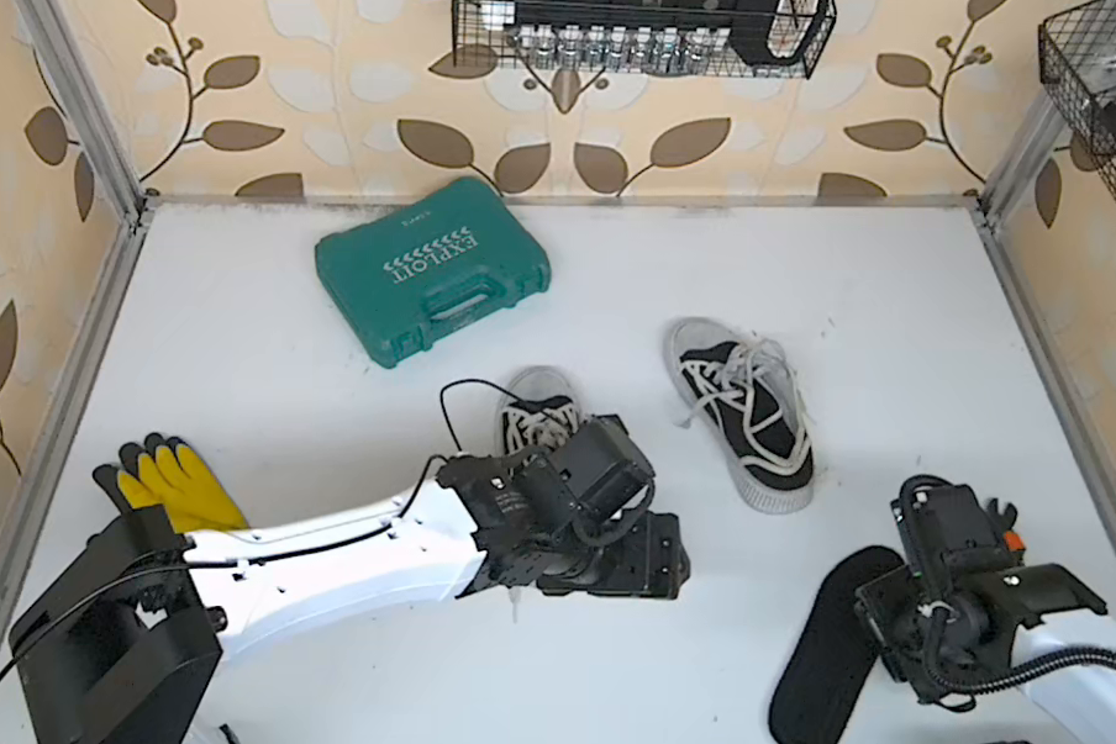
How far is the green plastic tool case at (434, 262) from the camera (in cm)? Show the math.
Edge pixels: (347, 306), (522, 219)
Actual size ~ 24.9 cm
Apparent size = sqrt((522 - 347)**2 + (306 - 219)**2) = 195 px
Focal length ~ 910 px
Depth = focal length * actual size / apparent size = 910 * 24.9 / 195 = 116.2 cm
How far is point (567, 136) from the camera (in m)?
1.19
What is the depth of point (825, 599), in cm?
87.2
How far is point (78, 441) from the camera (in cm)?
102.0
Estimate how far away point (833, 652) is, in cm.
85.2
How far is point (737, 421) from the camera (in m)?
0.94
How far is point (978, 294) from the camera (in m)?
1.15
